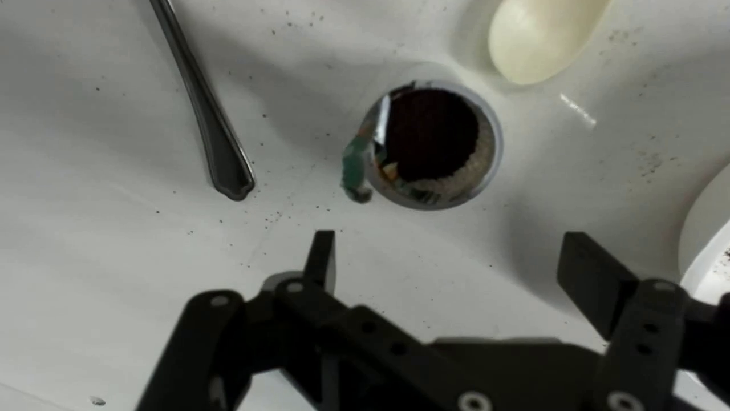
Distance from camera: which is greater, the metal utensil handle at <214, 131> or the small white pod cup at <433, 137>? metal utensil handle
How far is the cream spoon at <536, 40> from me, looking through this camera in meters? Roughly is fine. 0.16
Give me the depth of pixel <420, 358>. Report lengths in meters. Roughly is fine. 0.08
